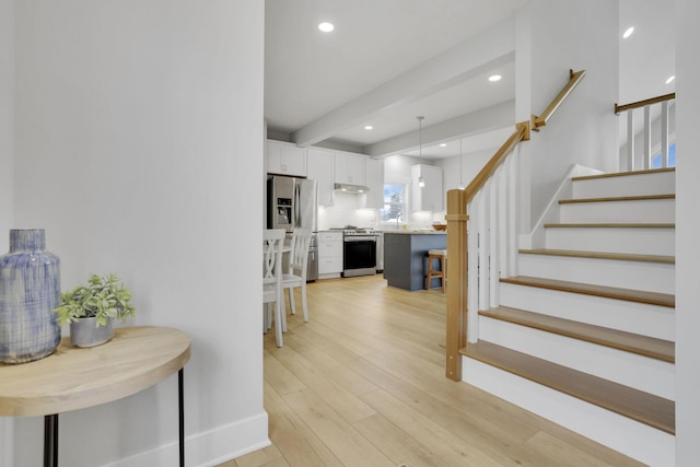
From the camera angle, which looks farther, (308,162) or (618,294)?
(308,162)

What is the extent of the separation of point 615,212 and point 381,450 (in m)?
2.49

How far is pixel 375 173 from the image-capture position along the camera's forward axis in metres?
7.08

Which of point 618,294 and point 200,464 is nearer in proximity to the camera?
point 200,464

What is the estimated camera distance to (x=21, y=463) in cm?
98

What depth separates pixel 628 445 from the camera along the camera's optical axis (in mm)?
1328

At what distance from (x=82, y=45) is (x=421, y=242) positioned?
4.27 m

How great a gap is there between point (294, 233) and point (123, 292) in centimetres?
234

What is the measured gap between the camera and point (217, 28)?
1.30m

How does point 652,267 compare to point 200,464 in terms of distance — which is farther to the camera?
point 652,267

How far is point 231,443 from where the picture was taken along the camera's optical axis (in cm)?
133

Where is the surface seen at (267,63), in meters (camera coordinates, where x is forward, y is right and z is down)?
(3.61, -0.93, -1.92)

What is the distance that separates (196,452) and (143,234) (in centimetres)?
88

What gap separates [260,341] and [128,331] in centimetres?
52

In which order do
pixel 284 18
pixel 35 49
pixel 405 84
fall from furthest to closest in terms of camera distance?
pixel 405 84 > pixel 284 18 > pixel 35 49

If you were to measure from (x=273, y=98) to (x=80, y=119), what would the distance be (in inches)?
151

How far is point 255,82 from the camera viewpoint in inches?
54.2

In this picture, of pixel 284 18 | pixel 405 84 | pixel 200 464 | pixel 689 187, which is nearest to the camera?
pixel 689 187

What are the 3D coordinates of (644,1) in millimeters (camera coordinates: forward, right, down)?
(3076, 2840, -2234)

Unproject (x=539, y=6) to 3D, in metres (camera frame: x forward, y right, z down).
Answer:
(2.62, 1.56, -1.87)

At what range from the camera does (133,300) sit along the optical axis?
1149 mm

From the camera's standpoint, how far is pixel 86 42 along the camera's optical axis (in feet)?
3.51

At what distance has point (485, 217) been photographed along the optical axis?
2.05 meters
